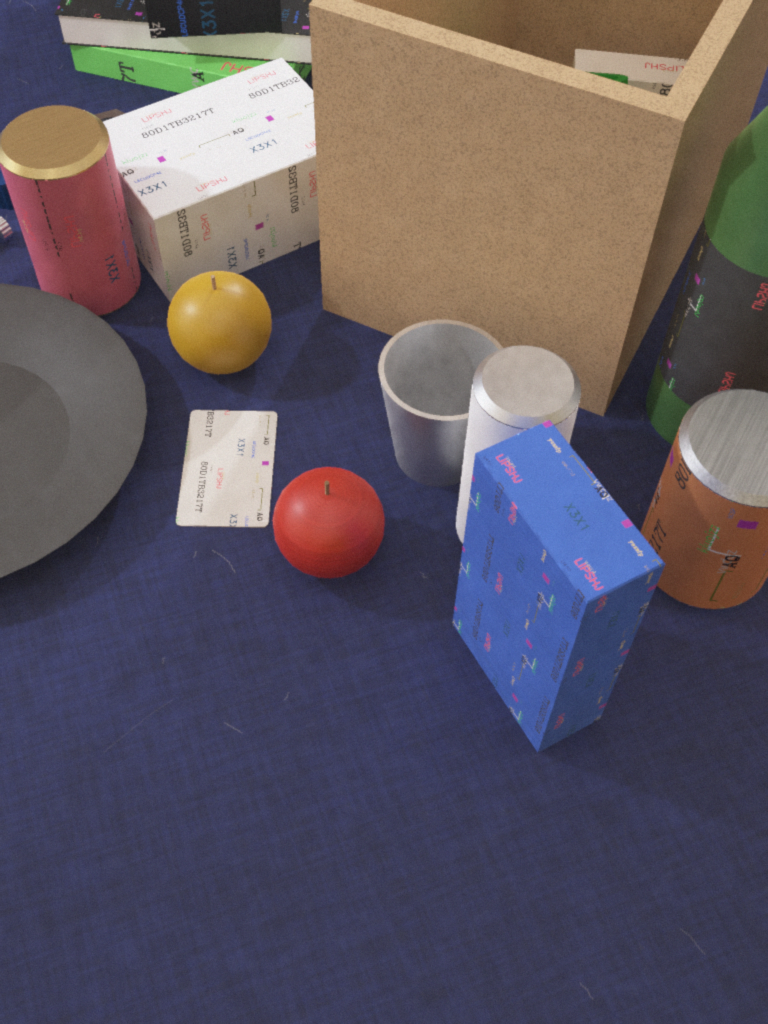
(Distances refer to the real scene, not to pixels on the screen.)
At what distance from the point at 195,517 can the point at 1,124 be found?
0.401 meters

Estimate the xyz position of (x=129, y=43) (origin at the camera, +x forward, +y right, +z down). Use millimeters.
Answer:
(870, -196, -360)

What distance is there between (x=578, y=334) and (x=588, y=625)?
246mm

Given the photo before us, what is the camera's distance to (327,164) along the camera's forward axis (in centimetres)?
65.6

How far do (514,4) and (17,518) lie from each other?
0.520 metres

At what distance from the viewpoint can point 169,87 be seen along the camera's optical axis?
88.3 cm

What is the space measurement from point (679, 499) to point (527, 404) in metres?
0.100

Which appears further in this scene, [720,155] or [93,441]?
[720,155]

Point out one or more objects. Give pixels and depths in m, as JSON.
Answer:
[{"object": "box", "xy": [549, 583], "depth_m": 0.481}]

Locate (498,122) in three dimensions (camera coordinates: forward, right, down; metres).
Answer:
(0.578, 0.058, -0.199)

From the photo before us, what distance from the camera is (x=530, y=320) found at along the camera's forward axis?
26.62 inches

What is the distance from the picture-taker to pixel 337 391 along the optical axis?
72.0 centimetres

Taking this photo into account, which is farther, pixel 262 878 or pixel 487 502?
pixel 262 878

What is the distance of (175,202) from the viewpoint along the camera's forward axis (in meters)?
0.708

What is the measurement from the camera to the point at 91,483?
0.659m

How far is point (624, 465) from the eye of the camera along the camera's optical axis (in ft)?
2.264

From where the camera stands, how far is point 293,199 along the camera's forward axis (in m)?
0.753

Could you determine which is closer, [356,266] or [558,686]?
[558,686]
